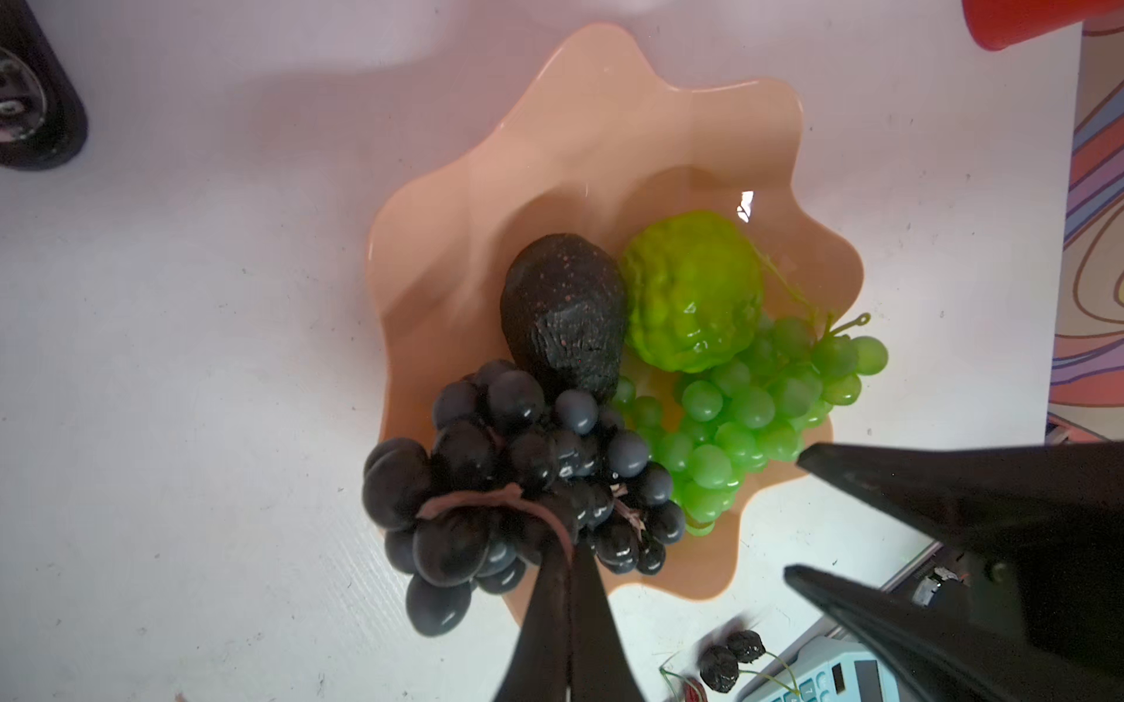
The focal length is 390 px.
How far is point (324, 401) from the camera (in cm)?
18.7
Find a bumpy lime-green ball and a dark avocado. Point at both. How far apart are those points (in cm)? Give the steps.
Bumpy lime-green ball: pixel (688, 267), depth ≈ 17.0 cm
Dark avocado: pixel (564, 300), depth ≈ 15.7 cm
Difference across the image ≈ 5.6 cm
Depth difference = 17.0 - 15.7 = 1.3 cm
Total distance = √(difference across the image² + depth difference²) = √(5.6² + 1.3²) = 5.7 cm
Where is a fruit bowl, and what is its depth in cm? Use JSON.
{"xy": [610, 152], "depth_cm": 18.2}
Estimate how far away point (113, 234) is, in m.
0.15
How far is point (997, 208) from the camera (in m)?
0.37
